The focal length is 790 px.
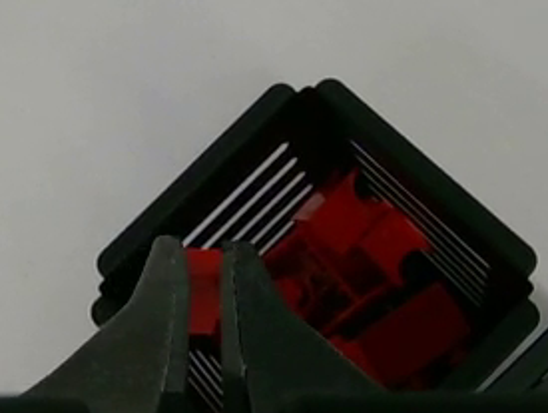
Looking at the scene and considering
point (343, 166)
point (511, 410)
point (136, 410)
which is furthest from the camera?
point (343, 166)

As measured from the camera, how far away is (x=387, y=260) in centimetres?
24.3

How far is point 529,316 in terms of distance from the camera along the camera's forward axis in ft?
0.569

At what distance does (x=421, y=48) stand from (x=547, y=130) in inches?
2.27

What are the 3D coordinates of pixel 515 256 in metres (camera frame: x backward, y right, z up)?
(-0.177, 0.053, -0.011)

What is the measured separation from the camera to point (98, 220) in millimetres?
322

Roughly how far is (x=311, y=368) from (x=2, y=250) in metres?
0.267

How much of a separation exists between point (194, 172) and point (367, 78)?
134 mm

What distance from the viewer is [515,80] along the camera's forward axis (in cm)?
30.2

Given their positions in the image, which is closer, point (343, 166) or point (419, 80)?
point (343, 166)

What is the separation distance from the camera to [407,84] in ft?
1.019

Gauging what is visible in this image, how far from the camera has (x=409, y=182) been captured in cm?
19.8

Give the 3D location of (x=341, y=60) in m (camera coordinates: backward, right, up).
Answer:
(-0.319, 0.027, 0.060)

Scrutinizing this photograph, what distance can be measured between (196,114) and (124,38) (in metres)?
0.054

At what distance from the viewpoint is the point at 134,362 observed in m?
0.089

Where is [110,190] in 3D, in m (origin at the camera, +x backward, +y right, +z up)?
(-0.325, -0.068, 0.007)

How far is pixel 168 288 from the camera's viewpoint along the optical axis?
117mm

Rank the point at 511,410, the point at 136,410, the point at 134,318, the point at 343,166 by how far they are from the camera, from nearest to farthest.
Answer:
the point at 511,410 < the point at 136,410 < the point at 134,318 < the point at 343,166

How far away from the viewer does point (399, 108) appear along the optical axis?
0.308 m

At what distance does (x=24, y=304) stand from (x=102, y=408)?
259 mm

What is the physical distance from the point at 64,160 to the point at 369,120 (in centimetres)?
18.0

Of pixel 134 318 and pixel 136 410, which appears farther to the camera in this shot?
pixel 134 318
